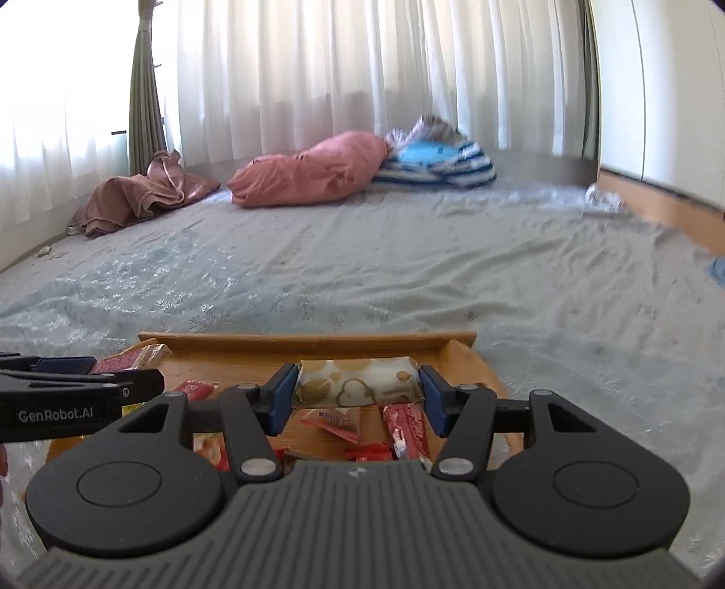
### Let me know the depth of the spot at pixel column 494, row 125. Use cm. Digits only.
134.9

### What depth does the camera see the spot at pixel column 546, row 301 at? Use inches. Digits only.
16.2

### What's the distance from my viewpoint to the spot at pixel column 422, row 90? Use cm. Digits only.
134.3

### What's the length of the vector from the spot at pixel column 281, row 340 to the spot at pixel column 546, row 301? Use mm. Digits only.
345

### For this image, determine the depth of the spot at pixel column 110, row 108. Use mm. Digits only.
1159

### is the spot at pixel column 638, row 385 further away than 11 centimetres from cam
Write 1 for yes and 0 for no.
1

